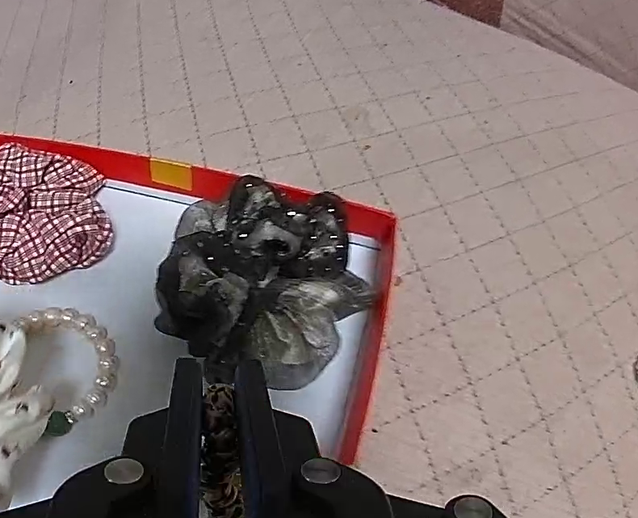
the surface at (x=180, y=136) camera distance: 31.3 cm
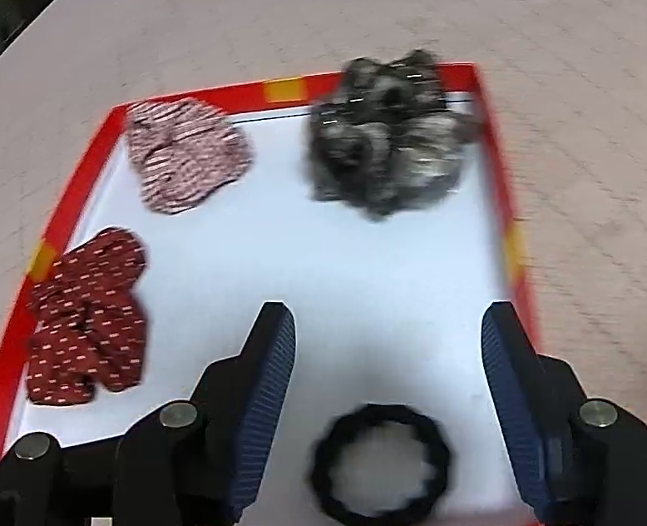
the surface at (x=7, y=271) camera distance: 31.1 cm
